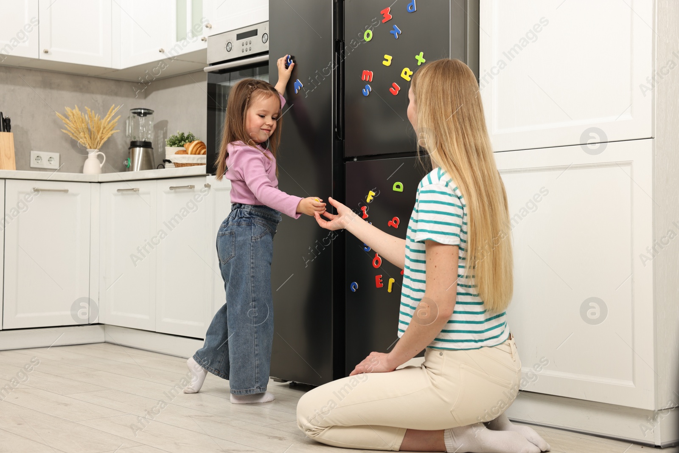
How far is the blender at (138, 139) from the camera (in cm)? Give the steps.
Opposite edges: (138, 108), (139, 170)
Actual size ≈ 38.6 cm
Apparent size = sqrt((139 - 138)^2 + (170 - 108)^2) = 62 px
Focal length ≈ 630 px
Distance = focal length * actual size / apparent size = 630 * 38.6 / 62 = 392.2 cm
